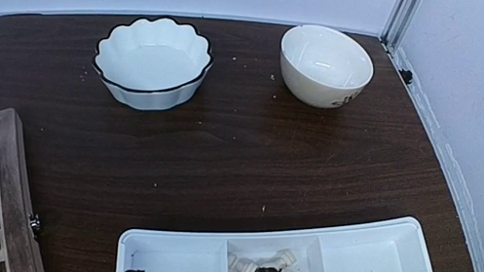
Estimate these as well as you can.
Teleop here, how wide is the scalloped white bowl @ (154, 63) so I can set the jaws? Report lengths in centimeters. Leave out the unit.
13
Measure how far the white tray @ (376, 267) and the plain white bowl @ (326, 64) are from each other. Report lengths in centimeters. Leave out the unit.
26
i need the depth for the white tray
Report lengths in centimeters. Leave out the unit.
26
